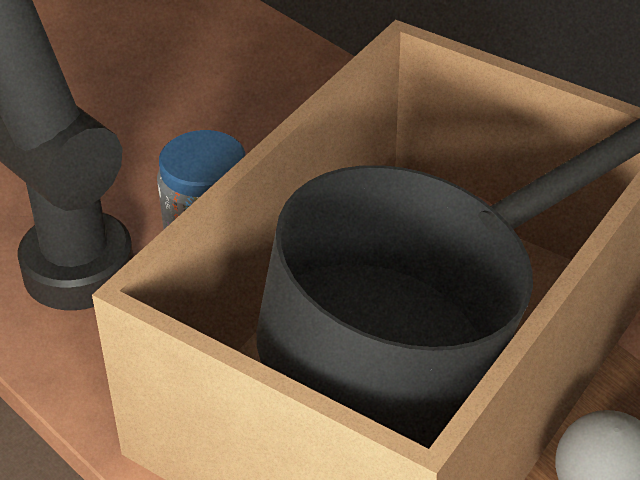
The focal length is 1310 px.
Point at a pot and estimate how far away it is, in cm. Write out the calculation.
Pixel: (406, 284)
Opposite edges: (344, 168), (530, 295)
Apparent size = √((530 - 344)² + (295 - 168)²) = 225 px
Actual size ≈ 15.6 cm
Distance from the camera = focal length × actual size / apparent size = 1310 × 15.6 / 225 = 90.8 cm
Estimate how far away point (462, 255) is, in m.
0.925
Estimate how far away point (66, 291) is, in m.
1.059
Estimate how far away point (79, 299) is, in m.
1.066
